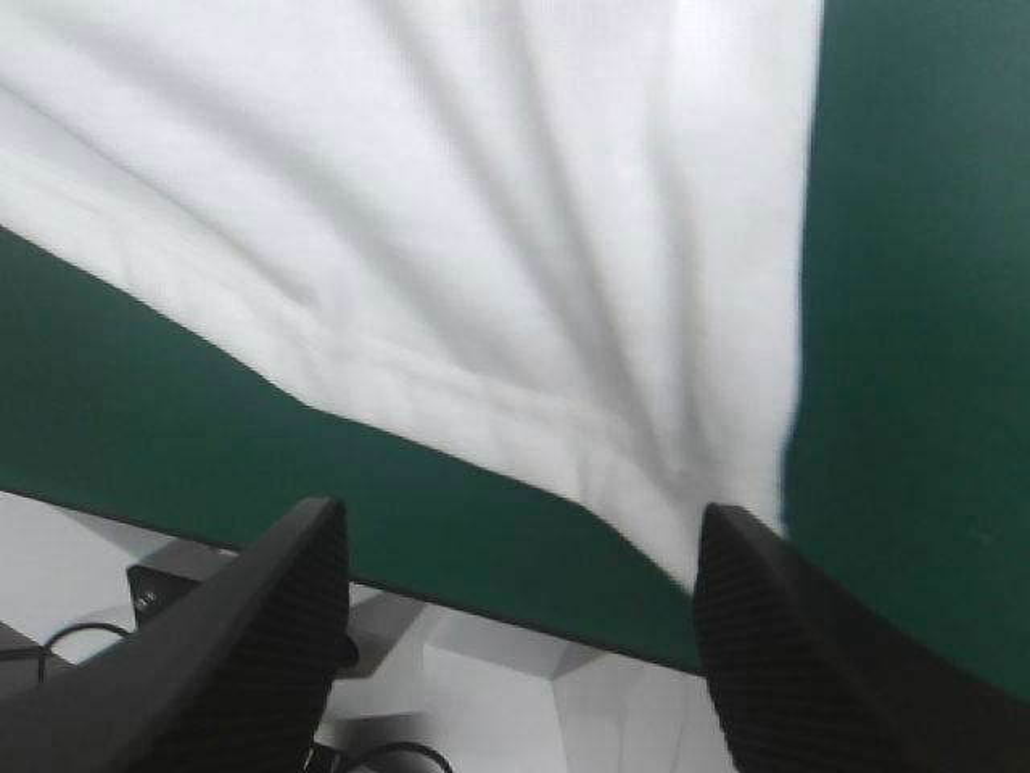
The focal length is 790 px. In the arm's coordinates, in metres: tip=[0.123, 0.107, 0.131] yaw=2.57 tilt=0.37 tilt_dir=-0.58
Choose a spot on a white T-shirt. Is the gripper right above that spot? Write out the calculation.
White T-shirt: pixel (494, 229)
Spot straight below the gripper: (613, 415)
Error right in the image ≈ -0.028 m
Error up in the image ≈ 0.039 m
Image right, in the arm's axes = (cos(yaw), sin(yaw)) = (cos(2.57), sin(2.57)) = (-0.841, 0.541)
Image up, in the arm's axes = (-sin(yaw), cos(yaw)) = (-0.541, -0.841)
Move = error right × image right + error up × image up = -0.028 × (-0.841, 0.541) + 0.039 × (-0.541, -0.841) = (0.002, -0.048) m
New position = tip + move = (0.123, 0.107) + (0.002, -0.048) = (0.125, 0.059) m
Distance to move = √(0.002² + (-0.048)²) = 0.048 m
Lined up (within 0.02 m)? 0.048 ≥ 0.02, so no
